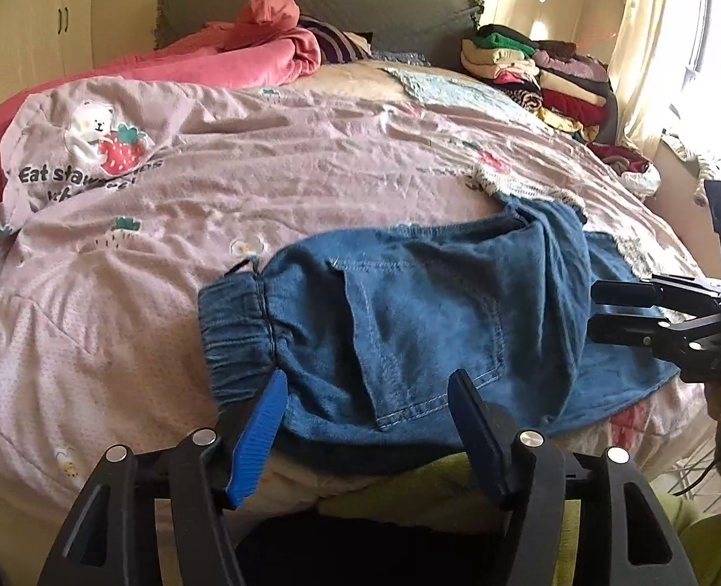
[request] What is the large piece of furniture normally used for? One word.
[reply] Sleeping
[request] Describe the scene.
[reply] A blue denim garment with a stitched patch pocket lies on a pale pink printed cover spread over a bed. Black gripper jaws reach in from the bottom and right edges. Behind are a bunched-up coral cloth, a stack of folded fabrics and a bright curtained window.
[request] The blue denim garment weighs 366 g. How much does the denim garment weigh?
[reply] 366 g
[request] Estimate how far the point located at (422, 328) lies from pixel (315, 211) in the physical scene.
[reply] 16.5 cm
